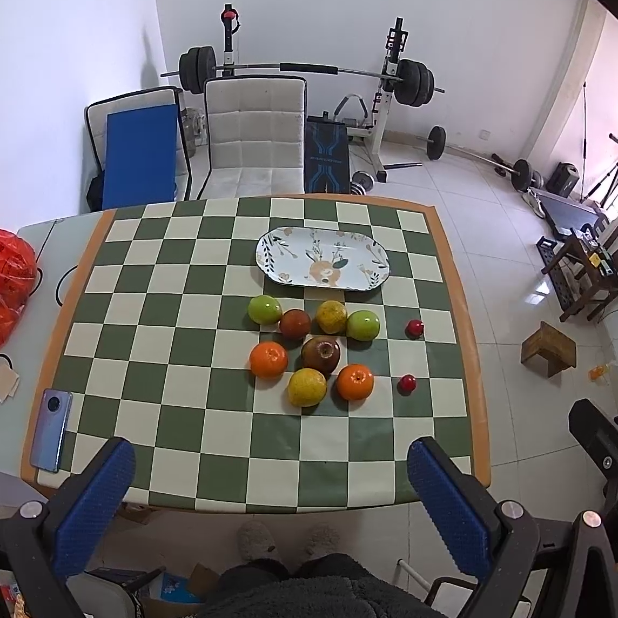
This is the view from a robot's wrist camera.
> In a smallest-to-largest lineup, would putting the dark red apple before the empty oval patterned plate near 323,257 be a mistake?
no
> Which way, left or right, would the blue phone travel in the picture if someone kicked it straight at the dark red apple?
right
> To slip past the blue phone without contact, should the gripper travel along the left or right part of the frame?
right
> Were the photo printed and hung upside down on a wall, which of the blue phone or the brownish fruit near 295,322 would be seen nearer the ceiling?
the blue phone
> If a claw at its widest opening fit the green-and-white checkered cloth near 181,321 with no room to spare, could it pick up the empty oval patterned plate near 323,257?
yes
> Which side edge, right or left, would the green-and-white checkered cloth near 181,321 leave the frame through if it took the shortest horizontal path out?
left
